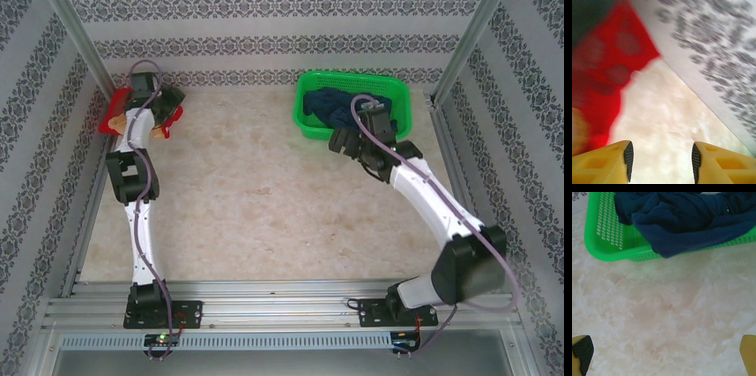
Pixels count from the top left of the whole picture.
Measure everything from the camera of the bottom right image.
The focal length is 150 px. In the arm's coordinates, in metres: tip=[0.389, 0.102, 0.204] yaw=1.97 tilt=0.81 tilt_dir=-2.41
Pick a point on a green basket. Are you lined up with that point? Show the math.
Green basket: at (604, 230)
Going straight down, the gripper lands at: (699, 336)
Gap right in the image: about -0.169 m
Gap up in the image: about 0.204 m
Image right, in the arm's axes = (cos(yaw), sin(yaw)) = (cos(1.97), sin(1.97)) = (-0.389, 0.921)
Image up, in the arm's axes = (-sin(yaw), cos(yaw)) = (-0.921, -0.389)
Move = gap right * image right + gap up * image up = -0.169 * (-0.389, 0.921) + 0.204 * (-0.921, -0.389) = (-0.122, -0.235) m
New position = tip + move = (0.389, 0.102) + (-0.122, -0.235) = (0.267, -0.133) m
Length of the move = sqrt((-0.122)^2 + (-0.235)^2) = 0.265 m
Lined up (within 0.02 m)? 0.265 >= 0.02, so no
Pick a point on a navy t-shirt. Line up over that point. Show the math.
Navy t-shirt: at (696, 219)
Going straight down, the gripper lands at: (699, 336)
Gap right in the image: about 0.015 m
Gap up in the image: about 0.186 m
Image right, in the arm's axes = (cos(yaw), sin(yaw)) = (cos(1.97), sin(1.97)) = (-0.389, 0.921)
Image up, in the arm's axes = (-sin(yaw), cos(yaw)) = (-0.921, -0.389)
Move = gap right * image right + gap up * image up = 0.015 * (-0.389, 0.921) + 0.186 * (-0.921, -0.389) = (-0.177, -0.059) m
New position = tip + move = (0.389, 0.102) + (-0.177, -0.059) = (0.212, 0.043) m
Length of the move = sqrt((-0.177)^2 + (-0.059)^2) = 0.187 m
Already lined up (within 0.02 m)? 0.187 >= 0.02, so no
